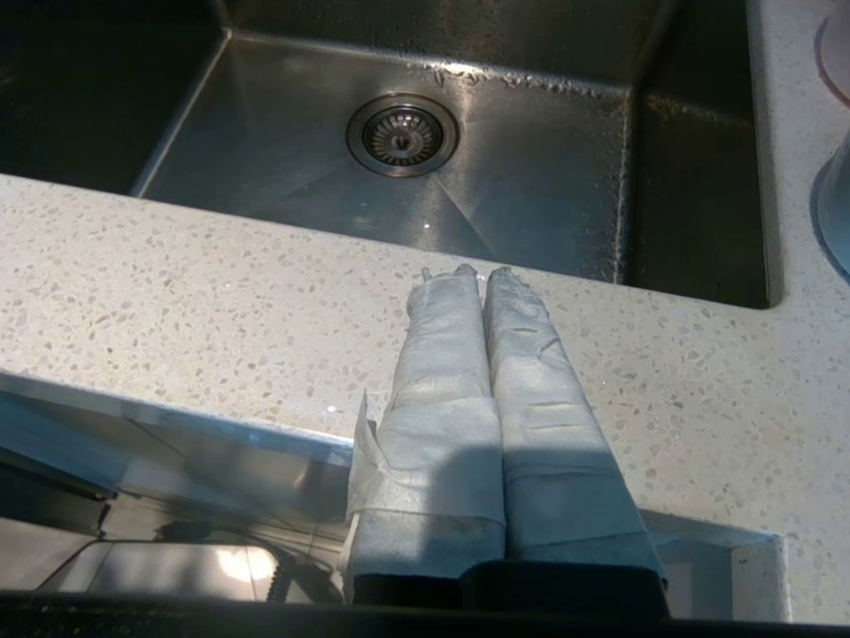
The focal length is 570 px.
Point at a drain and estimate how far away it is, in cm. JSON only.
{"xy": [403, 127], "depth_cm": 60.4}
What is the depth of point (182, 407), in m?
0.233
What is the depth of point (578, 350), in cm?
24.3
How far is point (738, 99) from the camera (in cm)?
36.1
